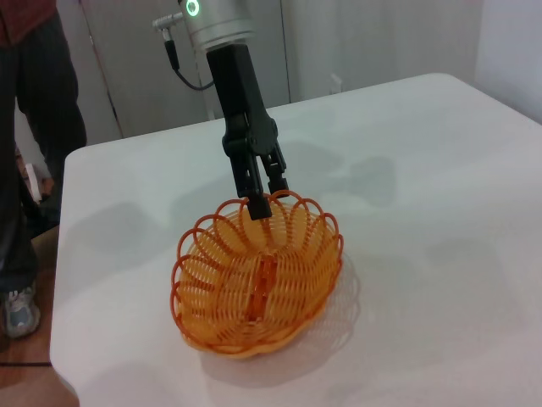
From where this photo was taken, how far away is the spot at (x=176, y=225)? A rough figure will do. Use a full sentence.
The camera sees the spot at (x=176, y=225) at a depth of 56 cm.
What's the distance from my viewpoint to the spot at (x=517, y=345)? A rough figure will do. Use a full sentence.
The depth of the spot at (x=517, y=345) is 40 cm.
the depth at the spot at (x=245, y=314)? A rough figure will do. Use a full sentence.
The distance from the camera to the spot at (x=245, y=314) is 43 cm.
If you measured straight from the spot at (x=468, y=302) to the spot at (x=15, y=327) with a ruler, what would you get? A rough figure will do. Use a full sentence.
The vector from the spot at (x=468, y=302) to the spot at (x=15, y=327) has a length of 162 cm.
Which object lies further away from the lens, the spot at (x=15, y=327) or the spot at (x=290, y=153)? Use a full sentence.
Of the spot at (x=15, y=327) and the spot at (x=290, y=153), the more distant from the viewpoint is the spot at (x=15, y=327).
